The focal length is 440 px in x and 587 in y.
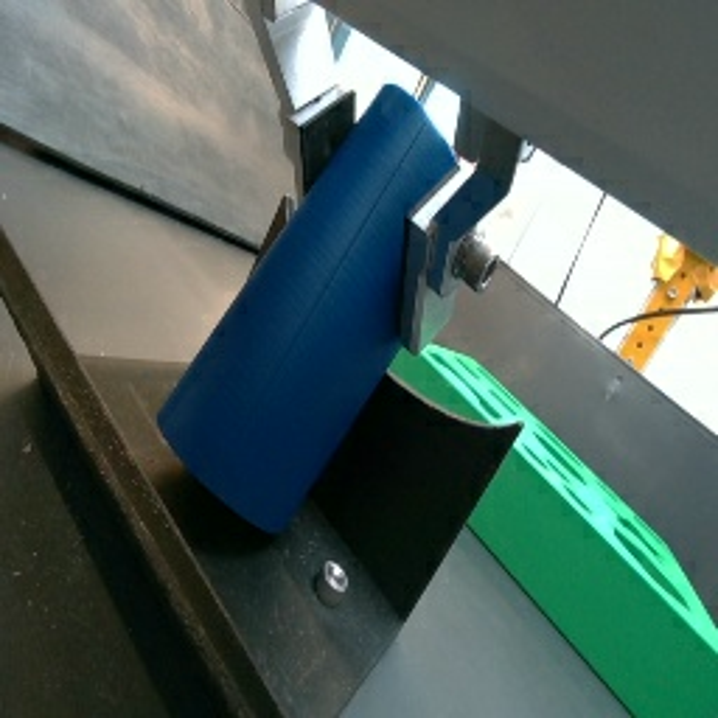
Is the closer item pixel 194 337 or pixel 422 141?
pixel 422 141

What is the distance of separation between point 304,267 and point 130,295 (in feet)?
0.453

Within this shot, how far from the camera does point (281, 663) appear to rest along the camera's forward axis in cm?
11.3

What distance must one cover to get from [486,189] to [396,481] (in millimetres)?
85

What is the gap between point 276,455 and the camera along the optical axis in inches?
4.81

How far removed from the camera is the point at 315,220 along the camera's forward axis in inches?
4.83

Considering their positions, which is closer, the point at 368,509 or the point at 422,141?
the point at 422,141

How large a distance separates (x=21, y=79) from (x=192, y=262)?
0.399 ft

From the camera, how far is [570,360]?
53.6cm

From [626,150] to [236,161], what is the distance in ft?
1.356

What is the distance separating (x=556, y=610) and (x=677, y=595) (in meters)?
0.087

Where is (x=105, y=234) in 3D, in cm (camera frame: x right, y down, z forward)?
(-14.2, -5.4, 25.0)

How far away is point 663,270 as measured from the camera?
0.541m

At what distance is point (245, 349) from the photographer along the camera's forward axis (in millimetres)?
121

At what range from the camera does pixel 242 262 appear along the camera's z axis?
0.388 meters

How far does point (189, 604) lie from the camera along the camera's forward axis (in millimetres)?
72

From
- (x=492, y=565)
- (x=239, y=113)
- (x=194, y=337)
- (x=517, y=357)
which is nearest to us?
(x=194, y=337)

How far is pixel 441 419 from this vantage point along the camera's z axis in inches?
6.01

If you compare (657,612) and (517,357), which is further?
(517,357)

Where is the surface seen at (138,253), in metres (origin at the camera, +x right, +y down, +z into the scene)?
(-0.128, -0.047, 0.262)

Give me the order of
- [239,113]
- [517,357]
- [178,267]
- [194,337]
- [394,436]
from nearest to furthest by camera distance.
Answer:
[394,436], [194,337], [178,267], [239,113], [517,357]

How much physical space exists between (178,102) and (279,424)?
0.328m

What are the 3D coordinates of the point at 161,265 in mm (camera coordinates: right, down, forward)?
(-117, -44, 270)
